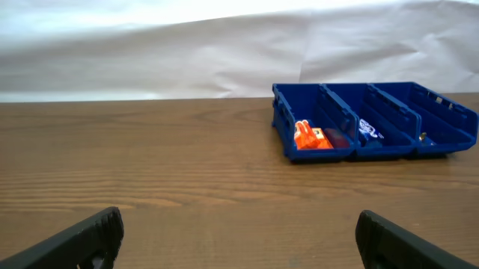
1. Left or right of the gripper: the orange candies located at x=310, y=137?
Right
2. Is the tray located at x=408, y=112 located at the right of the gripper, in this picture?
Yes
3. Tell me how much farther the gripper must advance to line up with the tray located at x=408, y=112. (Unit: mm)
Around 299 mm
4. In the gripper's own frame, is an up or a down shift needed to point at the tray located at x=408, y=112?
Down
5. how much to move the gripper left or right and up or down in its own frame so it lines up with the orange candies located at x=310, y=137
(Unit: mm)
105 mm to the right, then 104 mm down
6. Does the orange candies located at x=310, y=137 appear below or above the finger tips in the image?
Above
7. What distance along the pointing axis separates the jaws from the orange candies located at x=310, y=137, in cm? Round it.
Around 28 cm
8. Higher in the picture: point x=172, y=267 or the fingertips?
The fingertips
